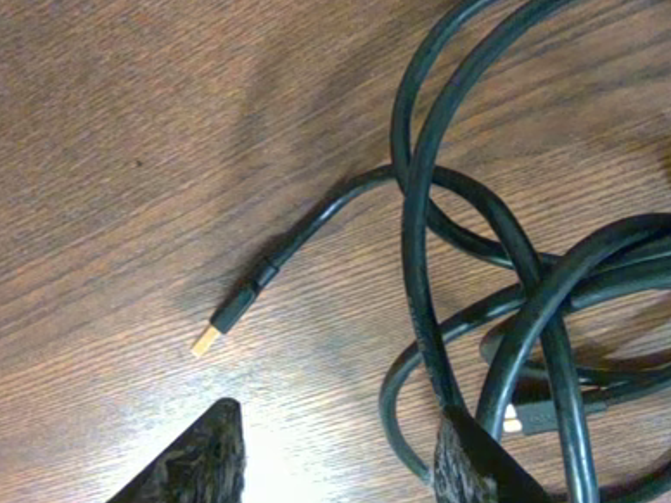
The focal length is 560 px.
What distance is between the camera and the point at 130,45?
18.7 centimetres

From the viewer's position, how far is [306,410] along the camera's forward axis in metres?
0.218

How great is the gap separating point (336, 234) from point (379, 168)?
0.028 metres

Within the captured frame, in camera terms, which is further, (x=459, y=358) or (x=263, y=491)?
(x=263, y=491)

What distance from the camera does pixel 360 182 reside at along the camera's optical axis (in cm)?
18.3

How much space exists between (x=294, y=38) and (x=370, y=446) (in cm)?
15.1

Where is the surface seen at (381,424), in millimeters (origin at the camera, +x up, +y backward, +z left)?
(-65, -213, -17)

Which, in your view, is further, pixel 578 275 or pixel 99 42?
pixel 99 42

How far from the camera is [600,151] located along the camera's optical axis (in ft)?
0.557

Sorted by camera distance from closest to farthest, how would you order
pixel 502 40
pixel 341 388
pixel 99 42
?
pixel 502 40
pixel 99 42
pixel 341 388

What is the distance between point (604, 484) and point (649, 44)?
0.153 meters

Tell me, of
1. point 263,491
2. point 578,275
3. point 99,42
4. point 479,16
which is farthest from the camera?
point 263,491

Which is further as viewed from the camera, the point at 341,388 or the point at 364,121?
the point at 341,388

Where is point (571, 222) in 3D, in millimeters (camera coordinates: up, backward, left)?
(10, -178, -76)

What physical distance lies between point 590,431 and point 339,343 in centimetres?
9.5

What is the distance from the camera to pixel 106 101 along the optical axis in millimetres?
195

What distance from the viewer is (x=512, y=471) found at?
0.071 metres

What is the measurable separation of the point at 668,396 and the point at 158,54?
209mm

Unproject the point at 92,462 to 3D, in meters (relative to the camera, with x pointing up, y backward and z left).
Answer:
(-0.091, -0.246, 0.104)

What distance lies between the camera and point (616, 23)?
6.23 inches

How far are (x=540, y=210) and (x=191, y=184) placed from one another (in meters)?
0.119

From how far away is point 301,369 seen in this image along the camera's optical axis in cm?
21.3

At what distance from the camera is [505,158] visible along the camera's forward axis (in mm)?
176
